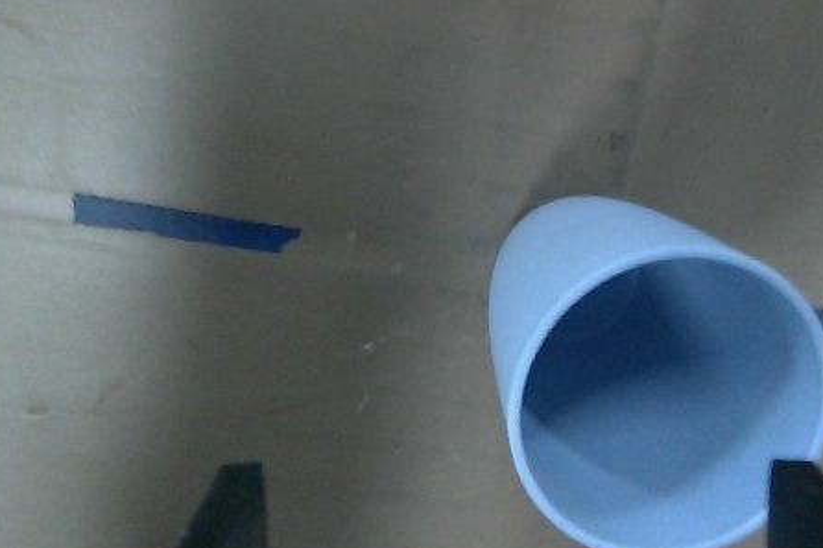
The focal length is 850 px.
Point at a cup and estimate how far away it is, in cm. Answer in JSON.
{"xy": [665, 366], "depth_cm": 27.4}
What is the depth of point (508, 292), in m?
0.243
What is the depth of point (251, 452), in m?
0.304
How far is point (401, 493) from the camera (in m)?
0.312
